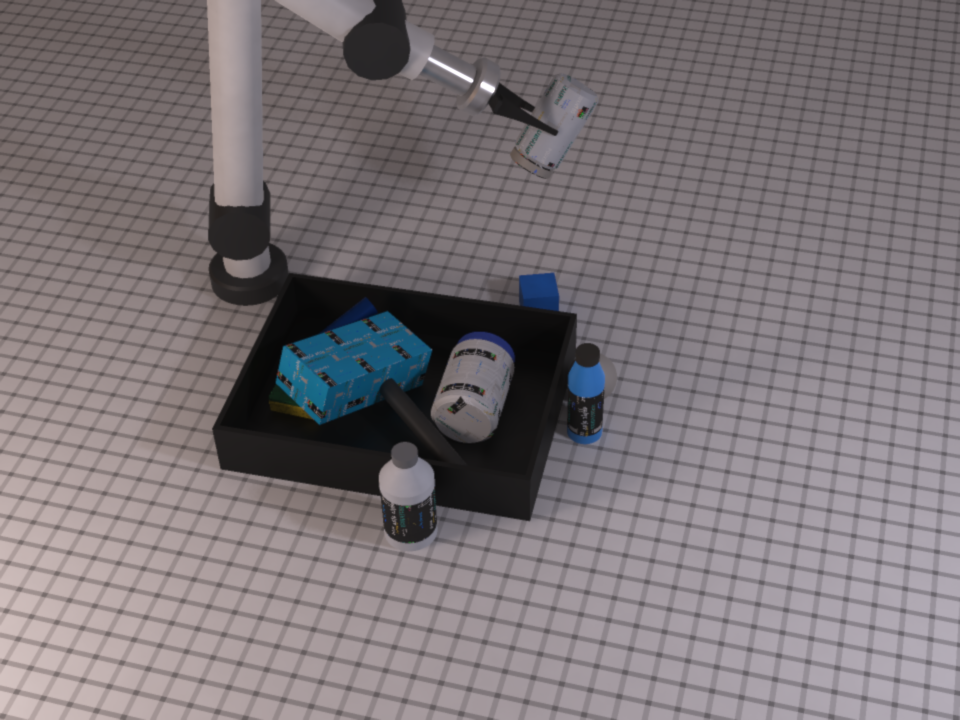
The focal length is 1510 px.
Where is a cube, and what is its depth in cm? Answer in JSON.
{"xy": [539, 291], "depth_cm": 206.7}
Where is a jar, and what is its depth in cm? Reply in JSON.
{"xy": [559, 115], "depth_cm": 199.7}
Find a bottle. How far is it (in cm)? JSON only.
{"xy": [586, 395], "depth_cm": 186.6}
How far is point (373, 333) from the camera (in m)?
1.97
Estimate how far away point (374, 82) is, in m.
2.53
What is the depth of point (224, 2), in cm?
182.3
